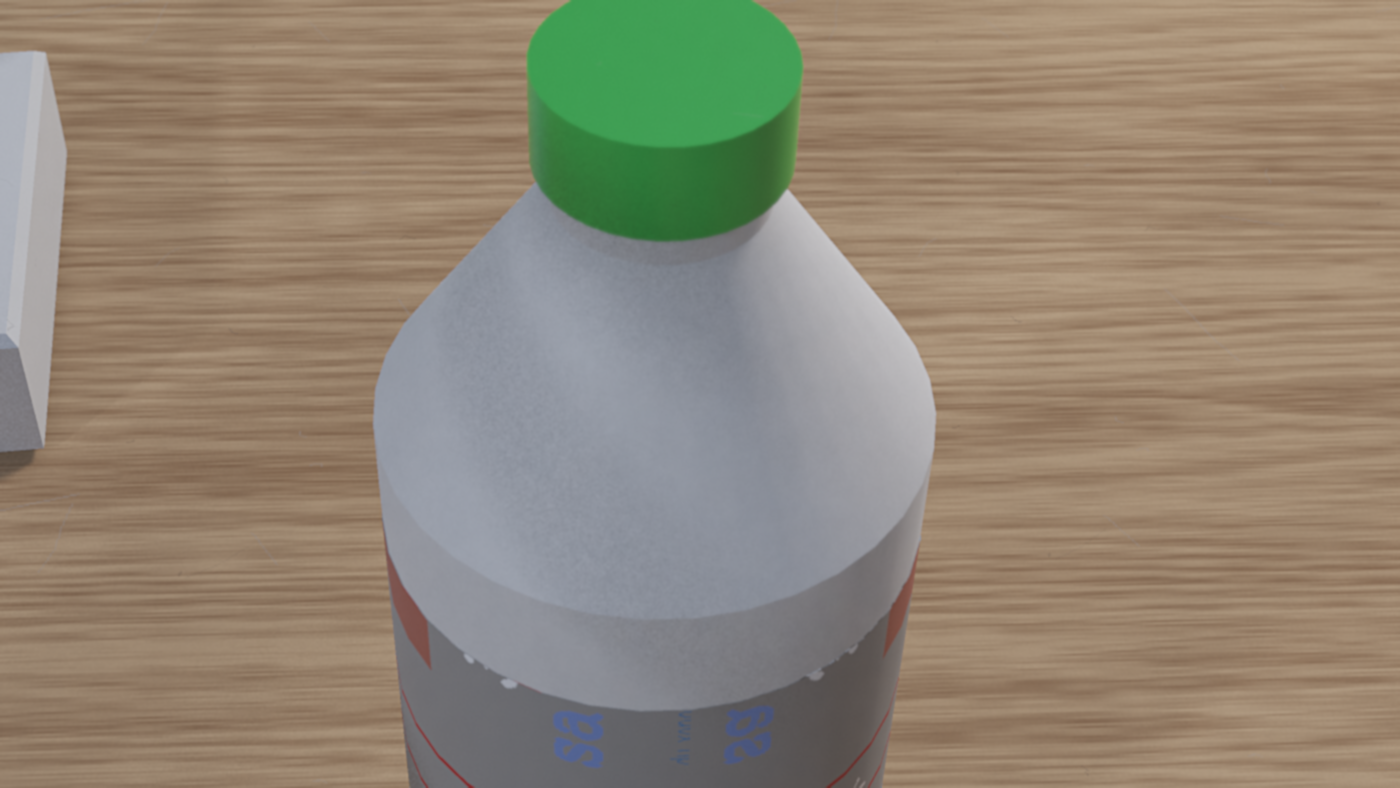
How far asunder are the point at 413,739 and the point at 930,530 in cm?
14.8

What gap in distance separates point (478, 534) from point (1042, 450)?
0.21 m

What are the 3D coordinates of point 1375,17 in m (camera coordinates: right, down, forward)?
(0.166, -0.093, 0.550)

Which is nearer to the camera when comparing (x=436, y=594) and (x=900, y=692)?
(x=436, y=594)

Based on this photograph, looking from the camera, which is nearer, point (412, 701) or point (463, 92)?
point (412, 701)

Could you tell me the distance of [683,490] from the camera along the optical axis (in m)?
0.25

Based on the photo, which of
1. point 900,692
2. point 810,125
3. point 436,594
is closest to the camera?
point 436,594

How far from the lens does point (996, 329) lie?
46.7 cm

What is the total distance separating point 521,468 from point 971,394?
21.2 cm

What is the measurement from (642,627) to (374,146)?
26.8cm

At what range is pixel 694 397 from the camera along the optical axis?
0.25 metres

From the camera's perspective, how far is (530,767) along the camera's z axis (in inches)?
11.04

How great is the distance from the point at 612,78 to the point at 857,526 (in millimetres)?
61

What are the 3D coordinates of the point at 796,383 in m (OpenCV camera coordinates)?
(0.011, -0.001, 0.255)

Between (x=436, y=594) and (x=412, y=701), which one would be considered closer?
(x=436, y=594)

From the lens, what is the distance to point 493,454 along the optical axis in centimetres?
25.6

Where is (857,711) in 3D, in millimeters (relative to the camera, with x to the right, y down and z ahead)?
(20, 41, 288)

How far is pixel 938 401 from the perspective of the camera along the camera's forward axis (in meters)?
0.45

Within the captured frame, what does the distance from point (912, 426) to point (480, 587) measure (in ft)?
0.18

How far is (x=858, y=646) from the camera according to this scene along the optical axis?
0.28 meters

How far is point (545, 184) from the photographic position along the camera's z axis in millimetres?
244

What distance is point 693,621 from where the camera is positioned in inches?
10.06

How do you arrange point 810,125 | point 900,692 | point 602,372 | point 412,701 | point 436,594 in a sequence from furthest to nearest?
1. point 810,125
2. point 900,692
3. point 412,701
4. point 436,594
5. point 602,372
